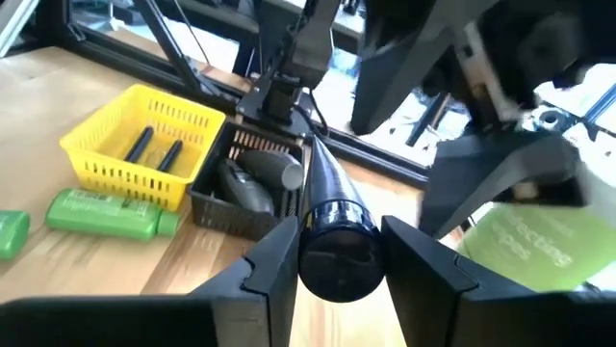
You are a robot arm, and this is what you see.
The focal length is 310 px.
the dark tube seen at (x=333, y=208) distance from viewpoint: 0.101m.
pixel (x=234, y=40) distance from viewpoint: 0.836m.
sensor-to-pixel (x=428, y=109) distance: 2.450m.
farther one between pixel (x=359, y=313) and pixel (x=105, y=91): Pixel (x=105, y=91).
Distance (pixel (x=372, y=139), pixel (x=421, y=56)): 0.556m.
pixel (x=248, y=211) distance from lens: 0.293m.
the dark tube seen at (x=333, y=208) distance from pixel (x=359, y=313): 0.252m.
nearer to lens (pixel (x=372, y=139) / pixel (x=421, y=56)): Pixel (x=421, y=56).
